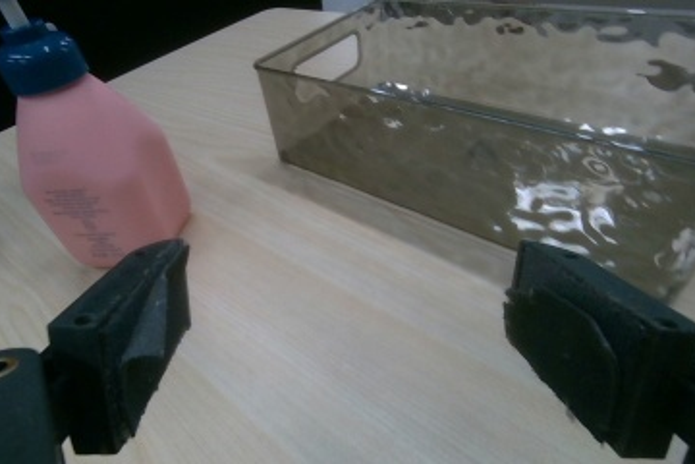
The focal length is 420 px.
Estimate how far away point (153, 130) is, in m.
0.246
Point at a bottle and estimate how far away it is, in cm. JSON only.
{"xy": [99, 174], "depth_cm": 21.6}
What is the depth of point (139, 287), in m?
0.075
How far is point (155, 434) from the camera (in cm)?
18.6
